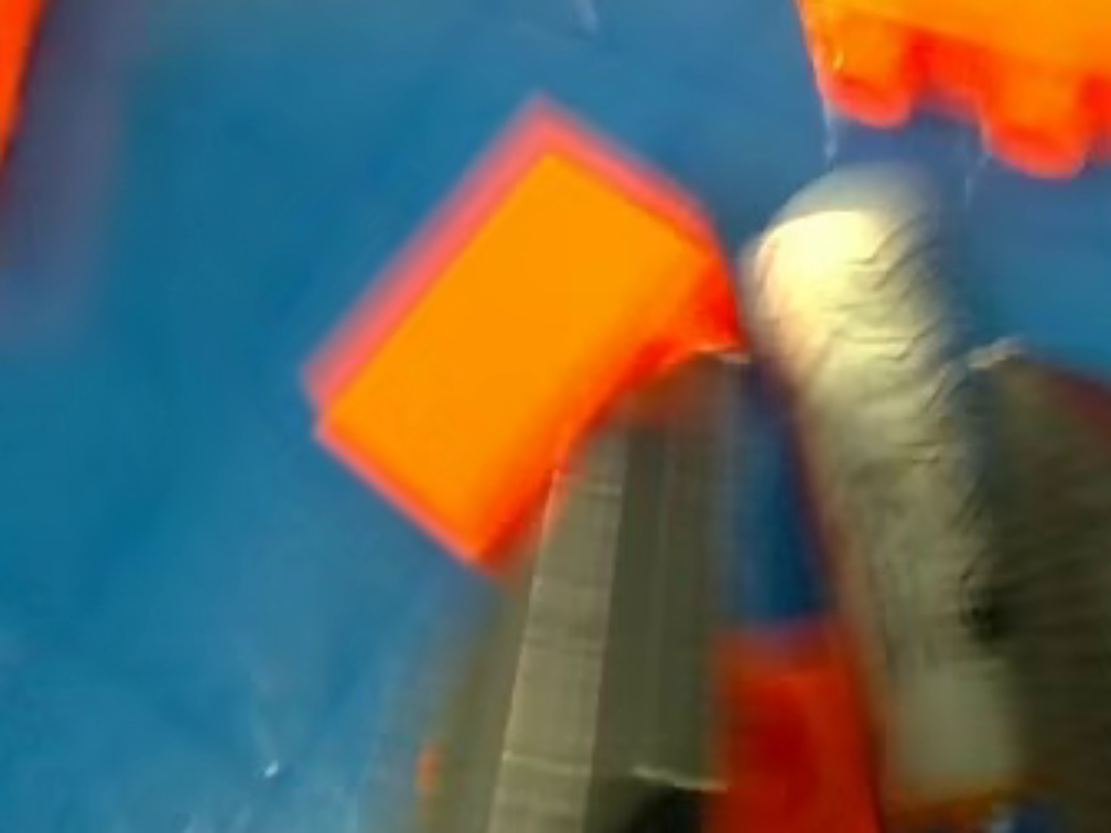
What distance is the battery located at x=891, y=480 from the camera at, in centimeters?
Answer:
10.1
